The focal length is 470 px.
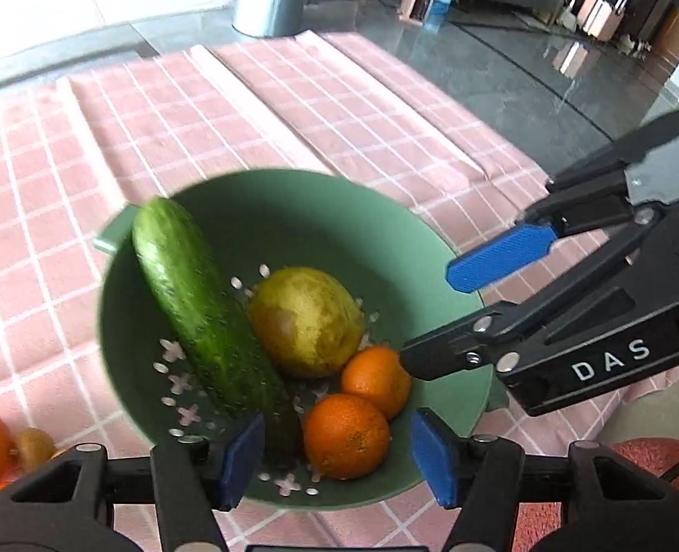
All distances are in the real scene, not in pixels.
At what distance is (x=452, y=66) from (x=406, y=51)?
0.643 ft

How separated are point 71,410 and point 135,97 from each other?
1.082 feet

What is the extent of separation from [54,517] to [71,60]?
1532 millimetres

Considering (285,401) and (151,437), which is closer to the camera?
(151,437)

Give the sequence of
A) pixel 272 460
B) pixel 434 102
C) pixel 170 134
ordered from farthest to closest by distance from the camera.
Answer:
pixel 434 102 > pixel 170 134 > pixel 272 460

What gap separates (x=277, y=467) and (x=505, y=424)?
6.33 inches

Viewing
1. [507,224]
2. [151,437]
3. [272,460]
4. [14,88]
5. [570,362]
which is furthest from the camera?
[14,88]

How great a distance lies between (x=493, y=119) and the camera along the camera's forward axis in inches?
59.22

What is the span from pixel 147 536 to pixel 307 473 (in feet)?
0.305

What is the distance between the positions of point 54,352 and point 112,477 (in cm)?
20.6

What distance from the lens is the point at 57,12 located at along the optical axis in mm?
1159

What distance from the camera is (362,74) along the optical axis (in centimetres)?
55.0

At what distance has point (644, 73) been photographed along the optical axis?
3.403 metres

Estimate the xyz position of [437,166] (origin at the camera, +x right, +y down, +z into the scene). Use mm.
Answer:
(99, -112, 459)

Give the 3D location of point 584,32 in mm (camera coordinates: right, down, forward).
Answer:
(2099, -2138, 3237)

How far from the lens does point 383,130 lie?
481mm

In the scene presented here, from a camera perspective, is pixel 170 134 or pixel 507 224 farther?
pixel 507 224

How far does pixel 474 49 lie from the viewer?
1.949m

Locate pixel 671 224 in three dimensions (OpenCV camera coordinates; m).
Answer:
(0.094, -0.016, 0.108)

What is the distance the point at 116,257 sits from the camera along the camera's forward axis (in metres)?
0.206

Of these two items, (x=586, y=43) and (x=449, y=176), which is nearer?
(x=449, y=176)

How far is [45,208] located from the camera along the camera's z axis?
310mm

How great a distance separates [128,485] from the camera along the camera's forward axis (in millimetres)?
84
